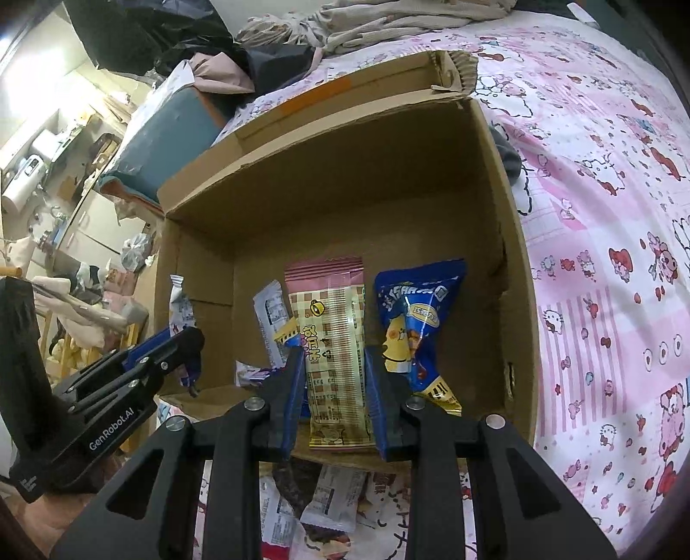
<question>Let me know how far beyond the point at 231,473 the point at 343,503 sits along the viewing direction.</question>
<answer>roughly 10.5 centimeters</answer>
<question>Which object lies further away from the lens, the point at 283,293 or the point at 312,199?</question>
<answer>the point at 283,293</answer>
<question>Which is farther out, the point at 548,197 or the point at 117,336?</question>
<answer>the point at 117,336</answer>
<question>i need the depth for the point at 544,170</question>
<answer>roughly 18.0 centimeters</answer>
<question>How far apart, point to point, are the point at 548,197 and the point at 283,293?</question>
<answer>roughly 27.0 centimeters</answer>
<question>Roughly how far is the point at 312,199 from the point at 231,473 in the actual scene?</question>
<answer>roughly 20.8 centimeters</answer>
